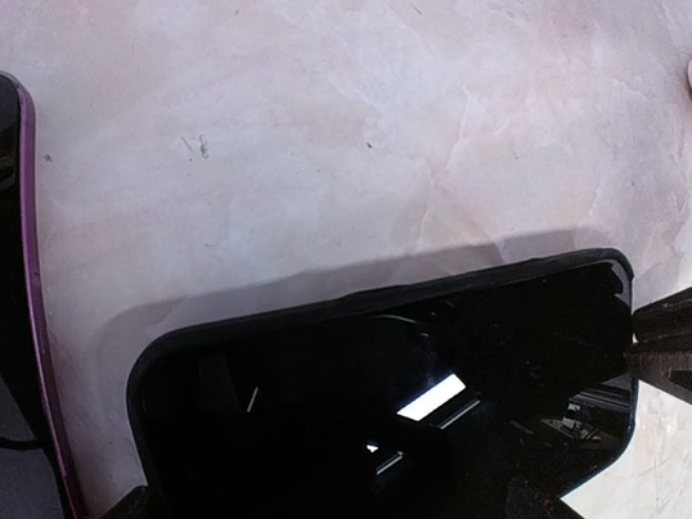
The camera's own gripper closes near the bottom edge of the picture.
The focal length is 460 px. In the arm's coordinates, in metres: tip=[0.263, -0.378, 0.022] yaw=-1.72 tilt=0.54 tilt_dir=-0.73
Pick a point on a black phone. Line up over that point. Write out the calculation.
Black phone: pixel (332, 446)
Spot straight below the gripper: (327, 500)
Error right in the image ≈ 0.001 m
Error up in the image ≈ 0.014 m
Image right, in the arm's axes = (cos(yaw), sin(yaw)) = (cos(-1.72), sin(-1.72)) = (-0.149, -0.989)
Image up, in the arm's axes = (-sin(yaw), cos(yaw)) = (0.989, -0.149)
Move = error right · image right + error up · image up = 0.001 · (-0.149, -0.989) + 0.014 · (0.989, -0.149) = (0.014, -0.003) m
Target = tip + move = (0.263, -0.378) + (0.014, -0.003) = (0.277, -0.381) m
Length of the move = √(0.014² + (-0.003)²) = 0.014 m
Lined up before the move (within 0.02 m)? 0.014 < 0.02, so yes
